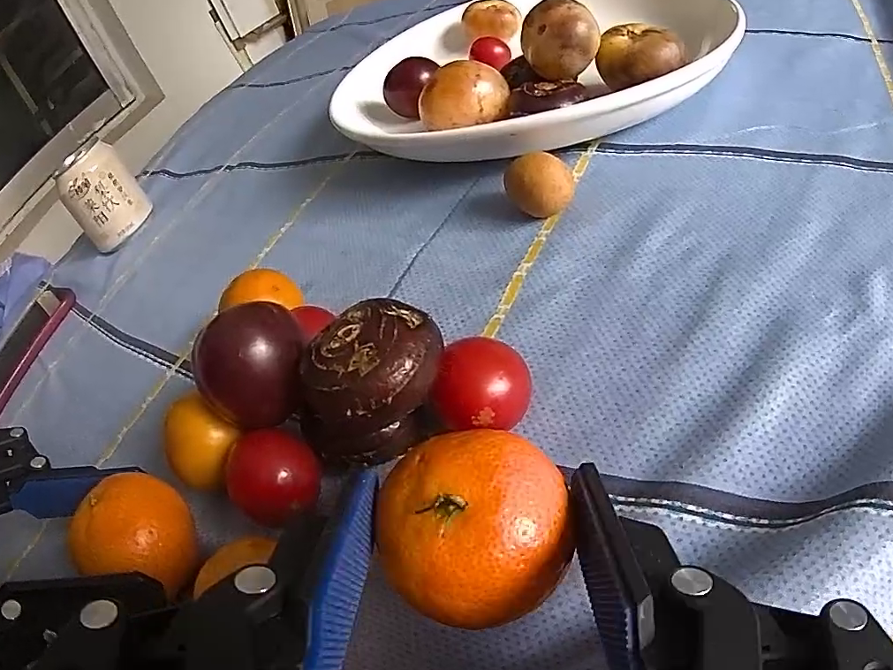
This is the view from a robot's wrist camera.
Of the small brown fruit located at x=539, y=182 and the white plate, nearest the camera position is the small brown fruit.
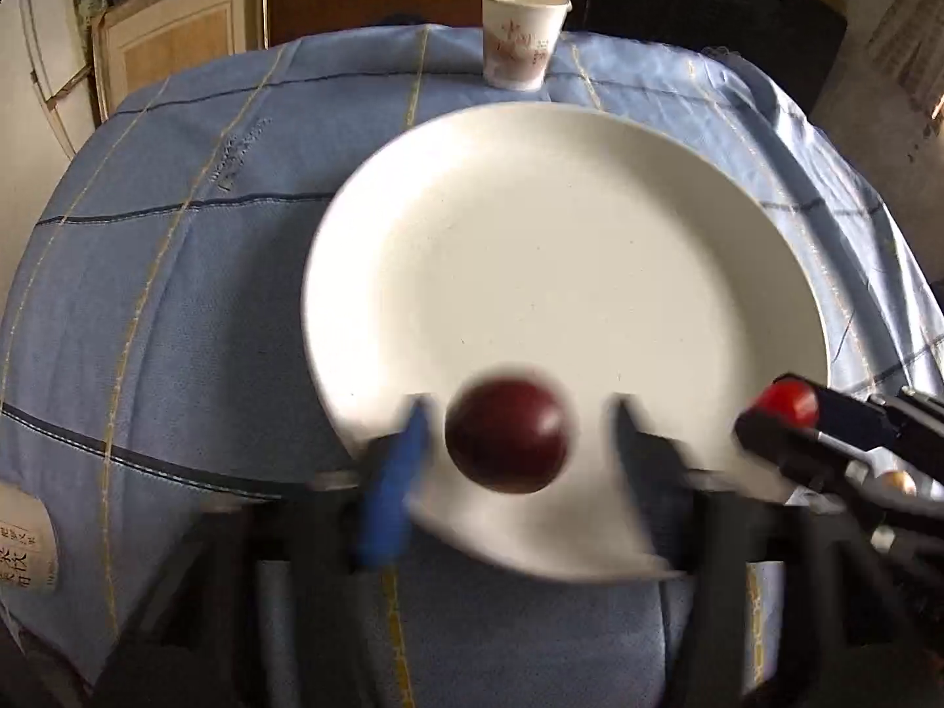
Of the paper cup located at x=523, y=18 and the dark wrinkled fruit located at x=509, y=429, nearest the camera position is the dark wrinkled fruit.
